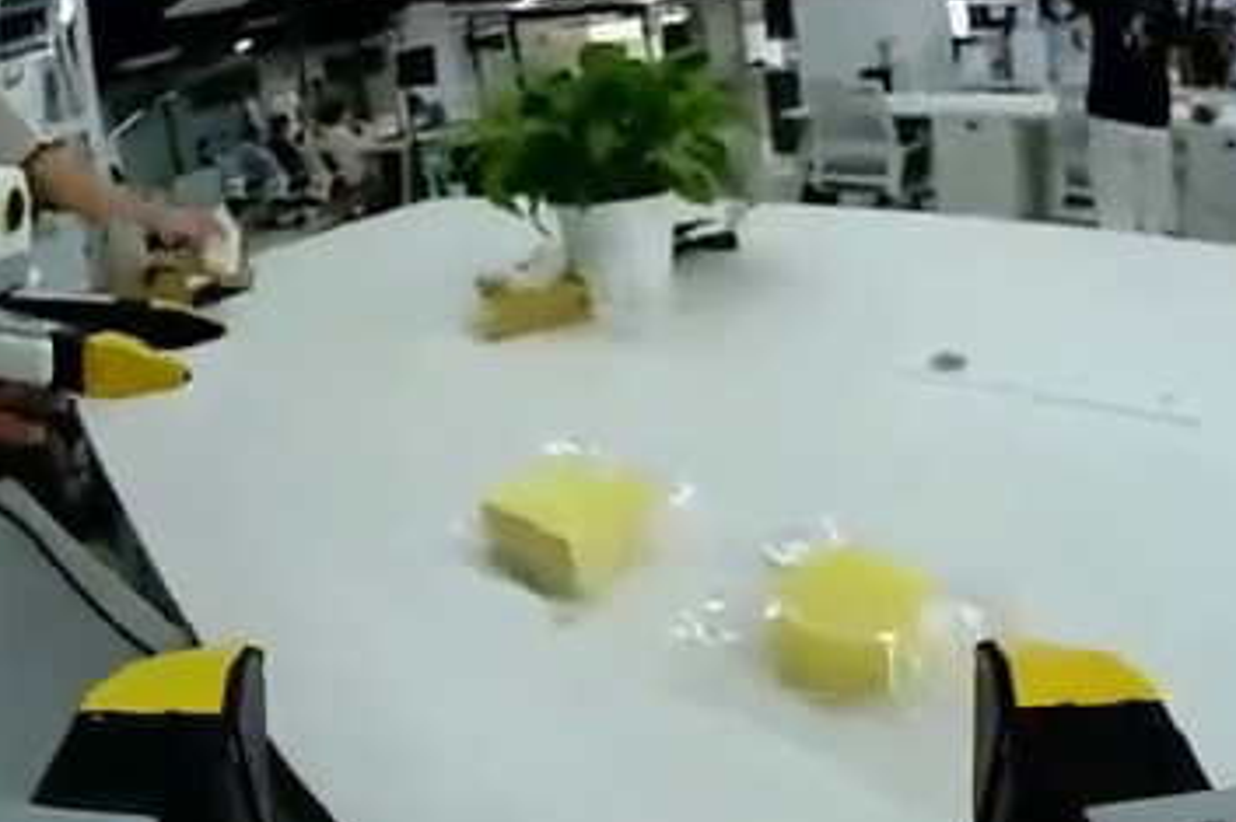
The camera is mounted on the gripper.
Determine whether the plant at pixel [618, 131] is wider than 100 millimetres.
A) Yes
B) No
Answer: A)
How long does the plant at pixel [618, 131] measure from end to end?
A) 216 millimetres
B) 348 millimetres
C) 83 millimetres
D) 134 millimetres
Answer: B)
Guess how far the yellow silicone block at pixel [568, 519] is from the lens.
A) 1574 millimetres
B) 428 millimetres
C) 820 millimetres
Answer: B)
